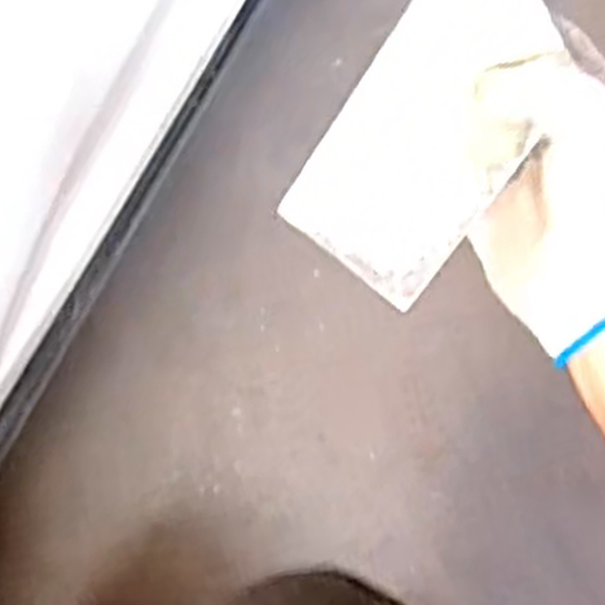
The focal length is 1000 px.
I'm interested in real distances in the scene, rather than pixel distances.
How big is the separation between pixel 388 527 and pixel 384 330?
20.0cm

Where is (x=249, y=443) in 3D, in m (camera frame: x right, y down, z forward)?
(-0.053, 0.141, 0.996)

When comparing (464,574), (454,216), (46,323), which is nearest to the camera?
(454,216)

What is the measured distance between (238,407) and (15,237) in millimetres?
365

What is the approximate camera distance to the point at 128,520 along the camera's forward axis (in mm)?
963

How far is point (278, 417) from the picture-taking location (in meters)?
1.004

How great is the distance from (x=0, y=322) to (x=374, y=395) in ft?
1.326

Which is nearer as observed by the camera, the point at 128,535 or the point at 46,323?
the point at 46,323

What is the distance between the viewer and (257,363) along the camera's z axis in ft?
3.377

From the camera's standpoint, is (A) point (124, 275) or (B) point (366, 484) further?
(A) point (124, 275)

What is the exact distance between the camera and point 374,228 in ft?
1.510

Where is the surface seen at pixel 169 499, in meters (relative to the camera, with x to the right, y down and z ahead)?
(-0.131, 0.194, 0.972)

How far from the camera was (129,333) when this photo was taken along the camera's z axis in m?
1.038

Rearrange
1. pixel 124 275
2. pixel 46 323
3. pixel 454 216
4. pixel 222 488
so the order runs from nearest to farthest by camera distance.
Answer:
pixel 454 216 < pixel 46 323 < pixel 222 488 < pixel 124 275

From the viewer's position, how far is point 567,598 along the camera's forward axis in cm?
86.0

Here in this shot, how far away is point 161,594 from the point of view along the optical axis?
3.052ft

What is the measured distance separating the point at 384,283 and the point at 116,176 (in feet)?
1.434

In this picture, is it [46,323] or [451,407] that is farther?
[451,407]

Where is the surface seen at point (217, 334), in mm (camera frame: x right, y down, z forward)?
(-87, 35, 1041)

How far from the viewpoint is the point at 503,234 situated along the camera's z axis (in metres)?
0.414

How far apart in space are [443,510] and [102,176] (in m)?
0.428

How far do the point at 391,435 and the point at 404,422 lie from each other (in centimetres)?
1.9

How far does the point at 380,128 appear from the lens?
448 mm
